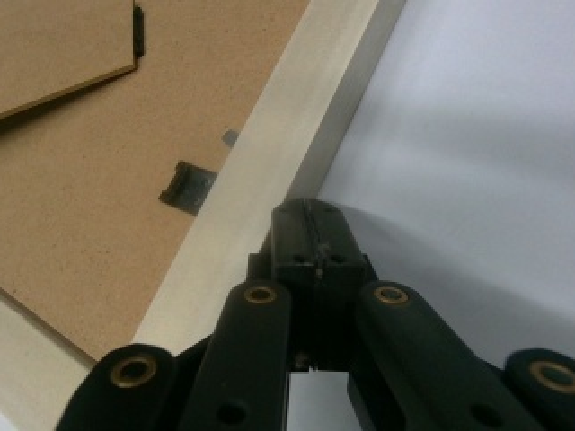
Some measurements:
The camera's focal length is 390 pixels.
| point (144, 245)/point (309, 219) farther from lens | Point (144, 245) |
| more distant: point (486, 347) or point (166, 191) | Point (166, 191) |
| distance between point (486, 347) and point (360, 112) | 9.5 centimetres |
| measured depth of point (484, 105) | 14.4 centimetres |
